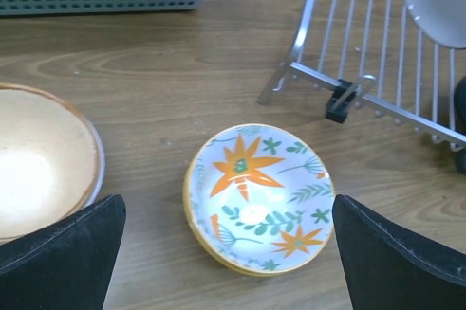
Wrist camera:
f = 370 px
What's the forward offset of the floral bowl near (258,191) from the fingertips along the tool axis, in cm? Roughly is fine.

11 centimetres.

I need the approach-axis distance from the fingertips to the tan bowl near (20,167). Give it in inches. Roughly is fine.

4 inches.

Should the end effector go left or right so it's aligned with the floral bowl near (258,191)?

Right.

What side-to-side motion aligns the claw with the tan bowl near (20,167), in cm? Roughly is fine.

Left: 16 centimetres.

